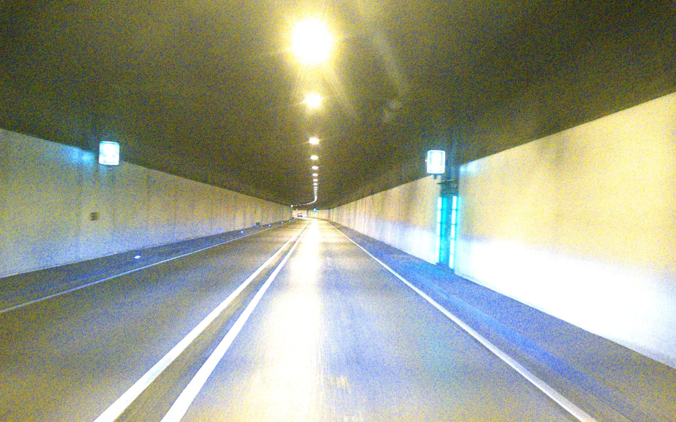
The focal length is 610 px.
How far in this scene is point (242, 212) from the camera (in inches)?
1914

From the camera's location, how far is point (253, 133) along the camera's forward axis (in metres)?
26.9

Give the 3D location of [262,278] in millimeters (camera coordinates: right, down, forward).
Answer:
(-1807, 1535, 14407)

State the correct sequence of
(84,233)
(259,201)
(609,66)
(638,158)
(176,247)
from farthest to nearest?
1. (259,201)
2. (176,247)
3. (84,233)
4. (609,66)
5. (638,158)

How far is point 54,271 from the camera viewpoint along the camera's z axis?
1272 cm

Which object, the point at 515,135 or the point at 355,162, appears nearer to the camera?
the point at 515,135

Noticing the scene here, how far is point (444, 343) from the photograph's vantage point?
25.1 feet

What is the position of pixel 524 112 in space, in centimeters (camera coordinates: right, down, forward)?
(327, -165, 1068)

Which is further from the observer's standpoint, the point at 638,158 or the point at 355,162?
the point at 355,162

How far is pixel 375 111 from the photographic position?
23598 mm

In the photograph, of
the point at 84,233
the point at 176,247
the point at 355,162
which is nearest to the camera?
the point at 84,233

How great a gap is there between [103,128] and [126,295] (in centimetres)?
719

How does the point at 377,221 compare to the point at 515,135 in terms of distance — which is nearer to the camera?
the point at 515,135

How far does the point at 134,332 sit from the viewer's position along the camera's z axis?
7.63 meters

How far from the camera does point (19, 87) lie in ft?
39.1

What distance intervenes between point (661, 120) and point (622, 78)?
108 centimetres

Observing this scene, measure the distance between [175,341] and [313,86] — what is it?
10.5 metres

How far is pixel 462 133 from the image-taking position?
15222mm

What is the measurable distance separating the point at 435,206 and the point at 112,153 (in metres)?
9.37

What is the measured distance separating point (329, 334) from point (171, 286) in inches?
221

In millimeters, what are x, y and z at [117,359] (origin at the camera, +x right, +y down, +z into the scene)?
(-2272, 1457, 6236)

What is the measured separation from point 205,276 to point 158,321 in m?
6.05

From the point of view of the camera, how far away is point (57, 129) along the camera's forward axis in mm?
13787
